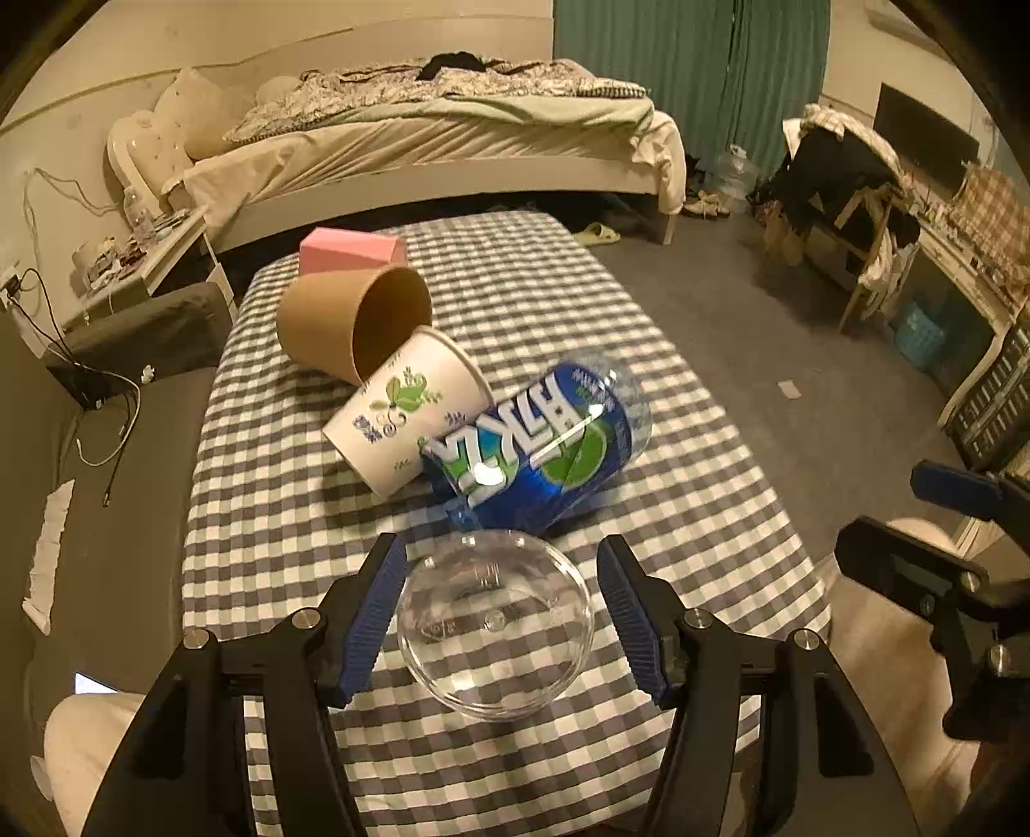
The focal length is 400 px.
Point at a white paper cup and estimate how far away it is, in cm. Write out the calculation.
Pixel: (427, 387)
Opposite edges: (350, 465), (466, 354)
Size in the image = sqrt((466 - 350)^2 + (465 - 354)^2) = 161 px
True size ≈ 8.1 cm
Depth = focal length * true size / size in the image = 400 * 8.1 / 161 = 20.1 cm
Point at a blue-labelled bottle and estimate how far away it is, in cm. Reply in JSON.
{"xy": [541, 449], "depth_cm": 17.1}
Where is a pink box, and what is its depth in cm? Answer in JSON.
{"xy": [327, 248], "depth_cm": 30.9}
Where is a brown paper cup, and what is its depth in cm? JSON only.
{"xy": [341, 324], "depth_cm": 21.3}
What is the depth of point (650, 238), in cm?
153.1
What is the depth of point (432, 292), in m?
0.352
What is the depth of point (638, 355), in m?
0.300
